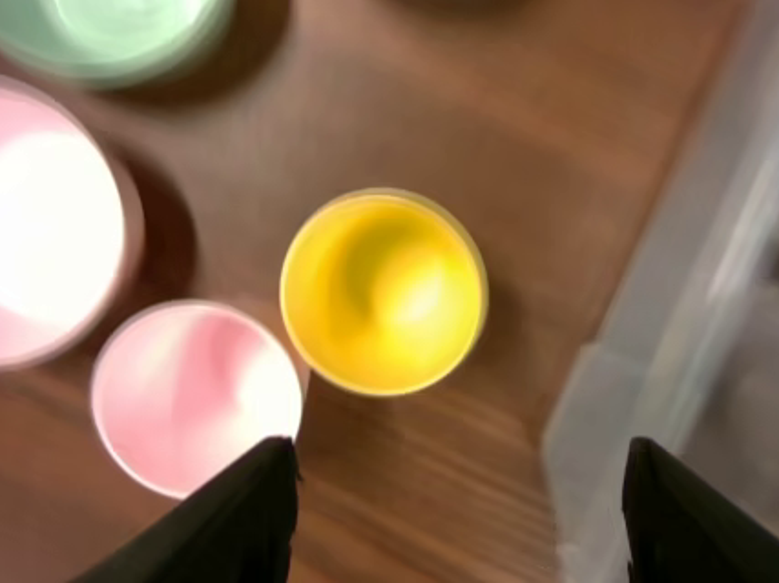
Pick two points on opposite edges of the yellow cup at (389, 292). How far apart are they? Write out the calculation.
True size ≈ 7.9 cm
Edge pixels: (281, 292), (488, 292)
Size in pixels = 488 - 281 = 207 px
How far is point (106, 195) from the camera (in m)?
0.29
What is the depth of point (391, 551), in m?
0.32
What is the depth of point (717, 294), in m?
0.32
